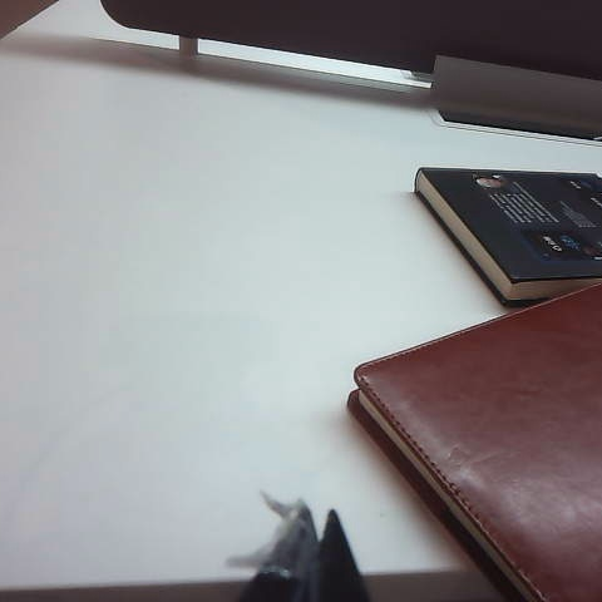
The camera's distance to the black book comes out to 44.2cm.
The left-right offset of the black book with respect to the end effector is 14.1cm right.
